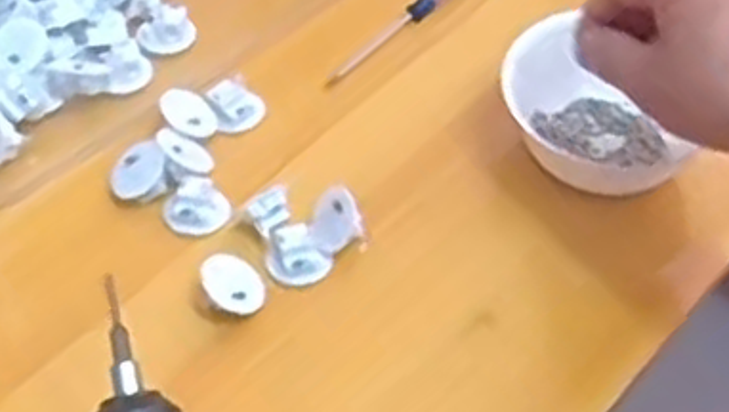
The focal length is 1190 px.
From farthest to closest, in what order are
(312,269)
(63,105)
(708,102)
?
1. (63,105)
2. (312,269)
3. (708,102)

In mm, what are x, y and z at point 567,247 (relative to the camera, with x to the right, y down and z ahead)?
(105, 21, 610)

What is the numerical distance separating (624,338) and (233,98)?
0.246 metres

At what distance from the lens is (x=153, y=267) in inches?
24.30

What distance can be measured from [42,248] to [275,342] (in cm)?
13.0

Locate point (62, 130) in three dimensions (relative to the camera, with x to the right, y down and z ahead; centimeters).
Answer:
(-16.3, -4.1, 64.3)

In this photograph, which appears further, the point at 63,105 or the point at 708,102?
the point at 63,105

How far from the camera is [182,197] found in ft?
1.991

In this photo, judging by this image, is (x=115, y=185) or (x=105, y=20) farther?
(x=105, y=20)

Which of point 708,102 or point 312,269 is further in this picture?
point 312,269

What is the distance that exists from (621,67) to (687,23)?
40mm

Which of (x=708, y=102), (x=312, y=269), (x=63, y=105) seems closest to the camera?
(x=708, y=102)

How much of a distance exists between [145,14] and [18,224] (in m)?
0.152

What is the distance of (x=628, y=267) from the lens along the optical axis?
61.4 centimetres

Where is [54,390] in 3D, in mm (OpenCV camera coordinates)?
(-139, 83, 537)

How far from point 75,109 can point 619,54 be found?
0.972 ft

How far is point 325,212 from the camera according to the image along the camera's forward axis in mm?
596

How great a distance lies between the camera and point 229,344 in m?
0.631

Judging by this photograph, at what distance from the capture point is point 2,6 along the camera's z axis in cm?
66.7

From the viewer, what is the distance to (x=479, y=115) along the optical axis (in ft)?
2.132

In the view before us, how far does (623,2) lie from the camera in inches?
21.29

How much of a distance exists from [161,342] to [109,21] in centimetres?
19.2

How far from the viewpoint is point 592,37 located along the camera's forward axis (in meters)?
0.557
